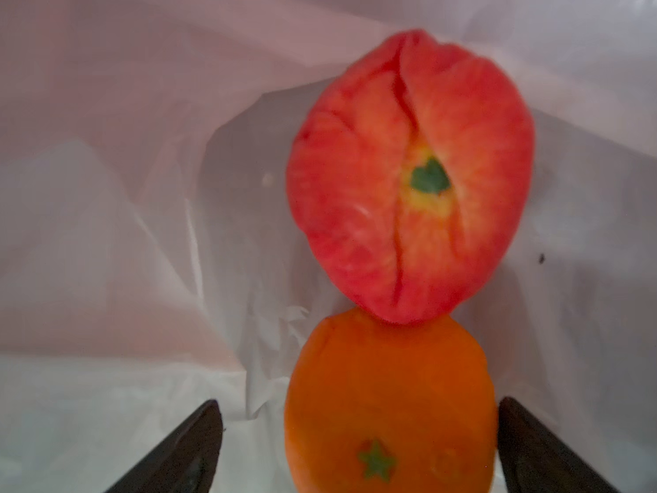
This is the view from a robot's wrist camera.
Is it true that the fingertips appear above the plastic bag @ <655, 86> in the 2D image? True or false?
False
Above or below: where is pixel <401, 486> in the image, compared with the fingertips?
Below
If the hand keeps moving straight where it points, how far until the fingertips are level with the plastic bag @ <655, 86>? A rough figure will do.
6 centimeters
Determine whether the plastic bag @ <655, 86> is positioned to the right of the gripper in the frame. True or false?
True
